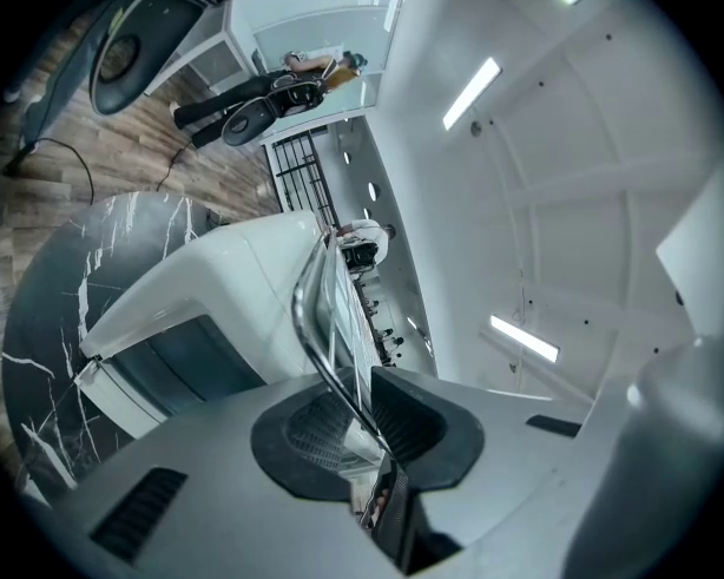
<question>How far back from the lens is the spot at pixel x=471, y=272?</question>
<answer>The spot at pixel x=471, y=272 lies at roughly 11.2 ft from the camera.</answer>
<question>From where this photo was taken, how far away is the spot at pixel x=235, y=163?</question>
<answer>From where the picture was taken, the spot at pixel x=235, y=163 is about 5.7 ft away.</answer>
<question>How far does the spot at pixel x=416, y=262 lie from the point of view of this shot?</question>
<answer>The depth of the spot at pixel x=416, y=262 is 11.2 ft.</answer>
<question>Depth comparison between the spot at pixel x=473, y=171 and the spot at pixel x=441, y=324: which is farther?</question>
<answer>Of the spot at pixel x=473, y=171 and the spot at pixel x=441, y=324, the camera is farther from the spot at pixel x=441, y=324.</answer>
